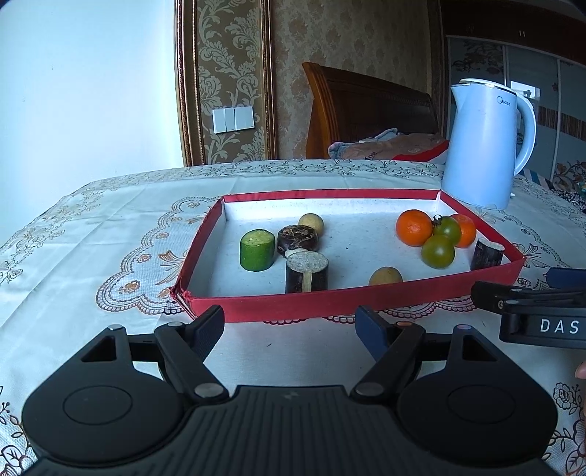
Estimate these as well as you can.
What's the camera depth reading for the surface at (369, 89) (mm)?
It's about 1390 mm away.
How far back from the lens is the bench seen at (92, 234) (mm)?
Close to 335 mm.
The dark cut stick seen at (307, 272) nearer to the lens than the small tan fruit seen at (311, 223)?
Yes
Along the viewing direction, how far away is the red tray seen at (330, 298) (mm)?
That's 187 mm.
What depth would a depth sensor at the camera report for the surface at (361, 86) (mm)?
Maybe 1333 mm.
